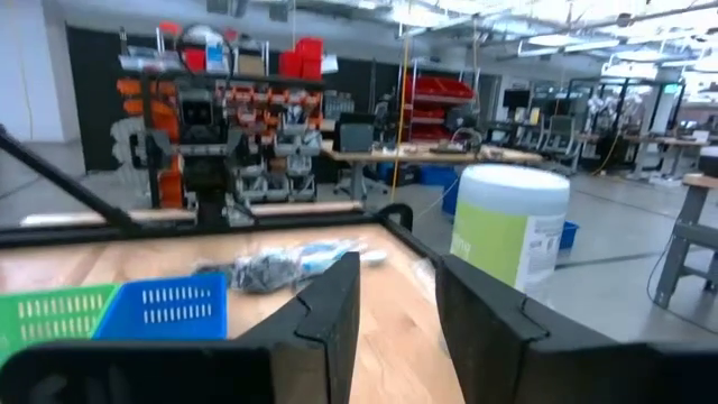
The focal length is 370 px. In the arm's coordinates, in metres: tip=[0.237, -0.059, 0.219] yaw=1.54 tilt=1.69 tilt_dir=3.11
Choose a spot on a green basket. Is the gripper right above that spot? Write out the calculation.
Green basket: pixel (58, 313)
Where the gripper would land: below the image
Error right in the image ≈ -0.327 m
Error up in the image ≈ 0.251 m
Image right, in the arm's axes = (cos(yaw), sin(yaw)) = (cos(1.54), sin(1.54)) = (0.031, 1.000)
Image up, in the arm's axes = (-sin(yaw), cos(yaw)) = (-1.000, 0.031)
Move = error right * image right + error up * image up = -0.327 * (0.031, 1.000) + 0.251 * (-1.000, 0.031) = (-0.261, -0.319) m
New position = tip + move = (0.237, -0.059) + (-0.261, -0.319) = (-0.024, -0.378) m
Distance to move = sqrt((-0.261)^2 + (-0.319)^2) = 0.412 m
Lined up (within 0.02 m)? 0.412 >= 0.02, so no
